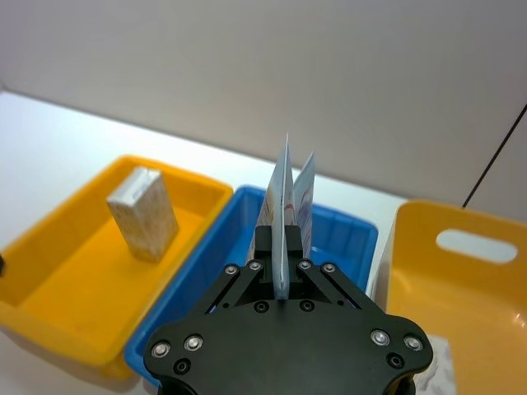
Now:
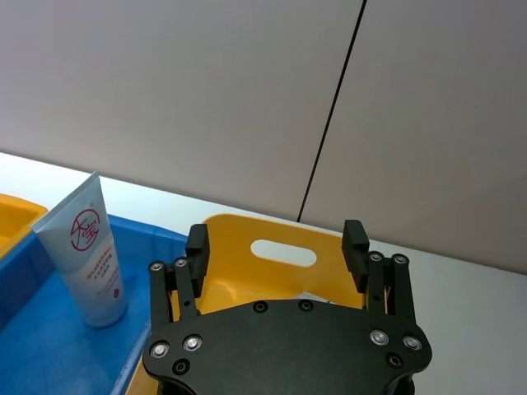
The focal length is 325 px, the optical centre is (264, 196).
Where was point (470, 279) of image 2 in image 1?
out of view
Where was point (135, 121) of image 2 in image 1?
[300, 104]
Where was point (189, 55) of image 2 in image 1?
[378, 32]
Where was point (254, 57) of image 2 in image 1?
[458, 28]
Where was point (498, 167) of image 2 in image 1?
out of view
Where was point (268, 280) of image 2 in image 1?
[447, 273]
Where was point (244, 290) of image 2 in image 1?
[420, 283]
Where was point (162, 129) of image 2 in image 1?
[328, 112]
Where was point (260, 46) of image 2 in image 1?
[470, 15]
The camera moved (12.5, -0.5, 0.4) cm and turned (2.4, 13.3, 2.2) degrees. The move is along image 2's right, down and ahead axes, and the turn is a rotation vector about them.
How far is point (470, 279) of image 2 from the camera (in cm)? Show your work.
Match in image 1: out of view, so can't triangulate
Depth by eye ~ 50.6 cm
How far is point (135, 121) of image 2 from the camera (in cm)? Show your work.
Match in image 1: (300, 104)
Lens distortion: small
With the camera's turn undone = (300, 104) rotated by (-2.4, -13.3, -2.2) degrees = (221, 119)
Disparity in x = 221 - 135 = 86 px
Pixels from centre = 221 - 264 = -43 px
Depth = (focal length * move right - pixels from centre * move ahead) / disparity = (325 * 12.5 - (-43) * 0.4) / 86 = (4062.5 - (-17.2)) / 86 = 4079.7 / 86 = 47.4 cm
